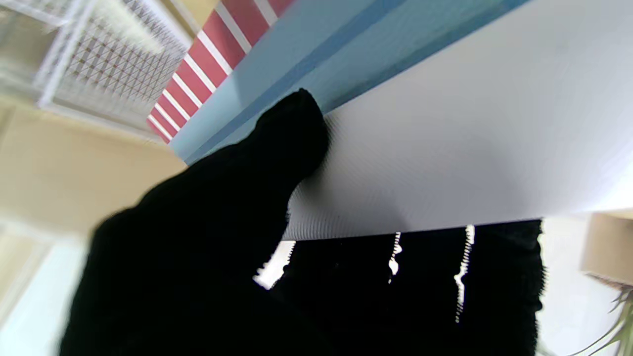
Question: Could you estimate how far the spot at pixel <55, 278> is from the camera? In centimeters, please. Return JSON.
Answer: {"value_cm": 42.7}

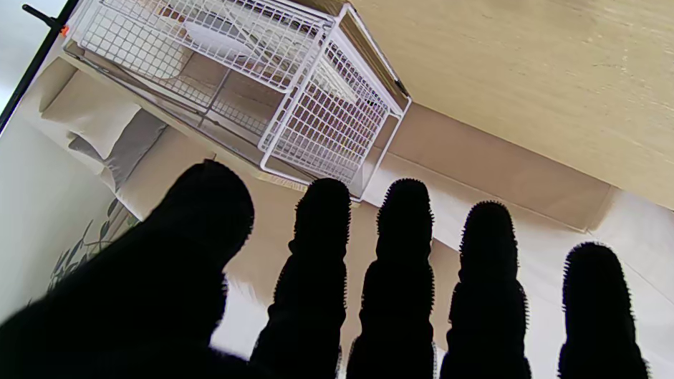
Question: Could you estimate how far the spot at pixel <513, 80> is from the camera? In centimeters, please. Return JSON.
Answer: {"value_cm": 29.9}

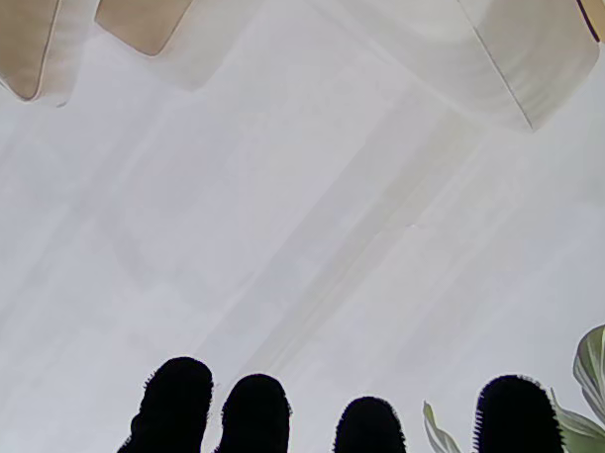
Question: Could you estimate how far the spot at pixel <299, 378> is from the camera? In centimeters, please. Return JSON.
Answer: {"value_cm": 56.5}

